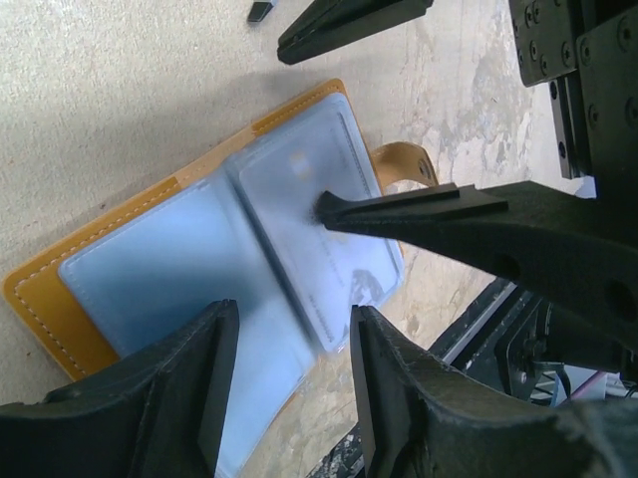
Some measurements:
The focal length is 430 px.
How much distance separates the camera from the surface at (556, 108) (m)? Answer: Approximately 0.138 m.
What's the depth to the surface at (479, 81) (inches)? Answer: Approximately 12.9 in.
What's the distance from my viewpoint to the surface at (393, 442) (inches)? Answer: Approximately 3.0 in.
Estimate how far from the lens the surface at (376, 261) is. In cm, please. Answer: Approximately 20.0 cm.
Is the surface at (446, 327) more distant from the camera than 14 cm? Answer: Yes.
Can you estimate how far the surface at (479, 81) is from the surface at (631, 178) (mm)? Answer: Approximately 265 mm.
